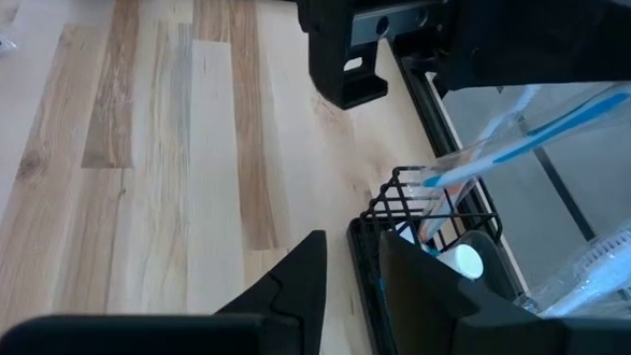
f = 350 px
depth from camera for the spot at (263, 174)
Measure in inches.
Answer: Around 13.3 inches
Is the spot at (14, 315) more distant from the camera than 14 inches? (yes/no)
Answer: No
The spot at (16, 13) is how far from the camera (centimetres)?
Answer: Around 37.6 centimetres
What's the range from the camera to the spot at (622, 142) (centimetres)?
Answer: Around 213.4 centimetres
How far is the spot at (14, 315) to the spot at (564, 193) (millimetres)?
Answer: Around 2115 millimetres
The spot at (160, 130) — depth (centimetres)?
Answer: Around 33.8 centimetres
